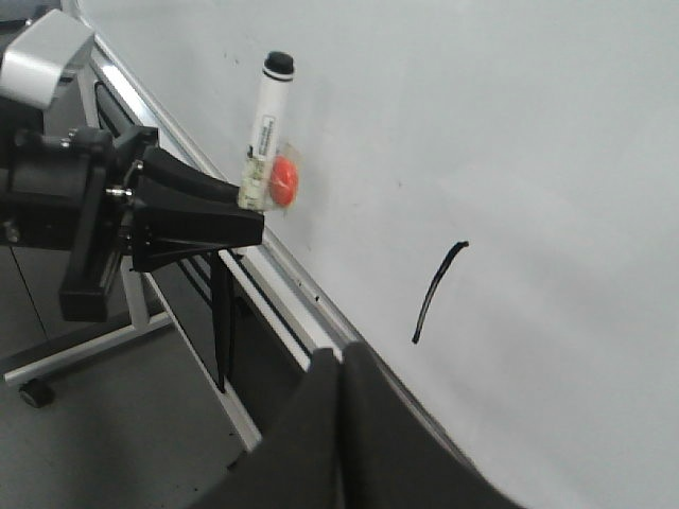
depth from camera for the point at (404, 158)
No need to be exact.
The depth is 256 mm.

Range to the point at (315, 213)? No need to be exact.
It's roughly 347 mm from the lens.

Quick one: how much further out is the point at (468, 205) than the point at (477, 481)? No need to be exact.
That's about 166 mm.

What's the distance from my viewpoint to the point at (102, 318)? No need to be exact.
Roughly 246 mm.

